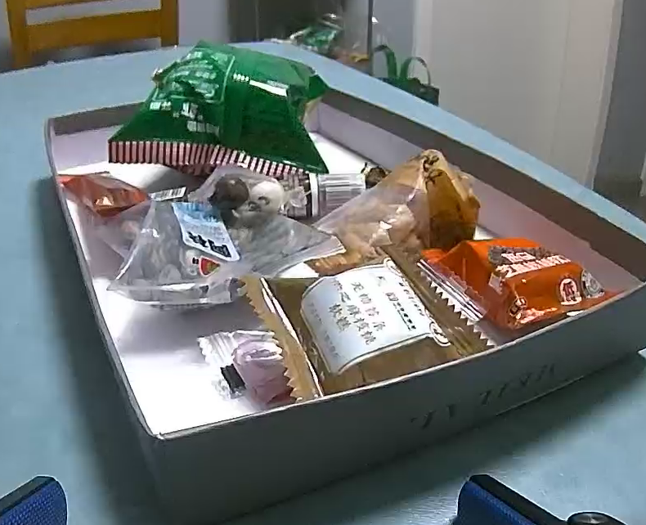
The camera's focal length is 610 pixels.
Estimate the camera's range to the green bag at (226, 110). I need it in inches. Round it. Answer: 11
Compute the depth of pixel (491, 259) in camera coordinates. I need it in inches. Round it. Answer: 8
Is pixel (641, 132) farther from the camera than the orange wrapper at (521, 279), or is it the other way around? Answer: pixel (641, 132)
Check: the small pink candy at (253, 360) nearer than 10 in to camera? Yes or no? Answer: yes
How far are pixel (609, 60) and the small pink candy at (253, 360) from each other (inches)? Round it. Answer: 90
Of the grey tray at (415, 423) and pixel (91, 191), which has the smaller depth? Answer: grey tray at (415, 423)
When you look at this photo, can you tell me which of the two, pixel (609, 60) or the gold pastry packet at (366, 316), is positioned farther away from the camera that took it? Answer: pixel (609, 60)
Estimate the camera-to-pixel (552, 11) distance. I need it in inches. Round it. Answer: 80
